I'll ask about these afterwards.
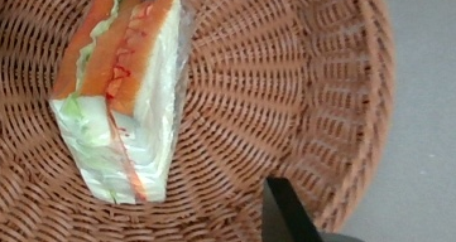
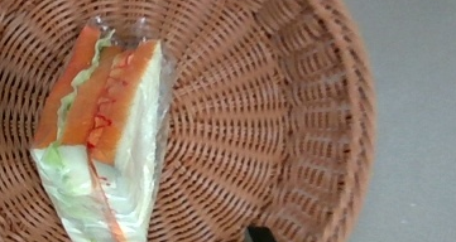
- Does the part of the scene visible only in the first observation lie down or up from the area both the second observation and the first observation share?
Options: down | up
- down
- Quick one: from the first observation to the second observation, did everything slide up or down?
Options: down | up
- down
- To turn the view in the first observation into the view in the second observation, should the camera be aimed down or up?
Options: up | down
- up
